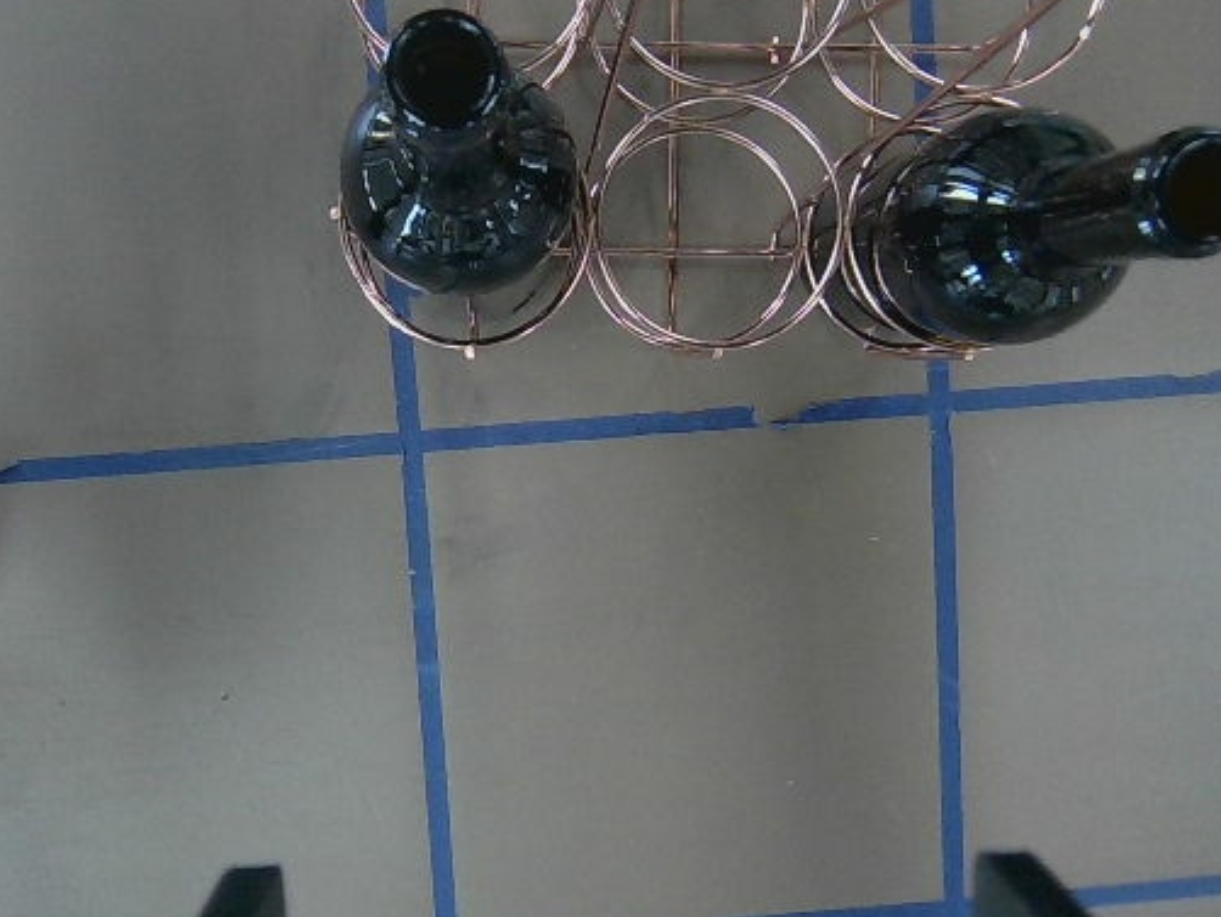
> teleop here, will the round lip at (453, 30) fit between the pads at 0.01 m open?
no
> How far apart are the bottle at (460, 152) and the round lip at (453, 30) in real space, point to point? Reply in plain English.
It comes to 0.031 m.
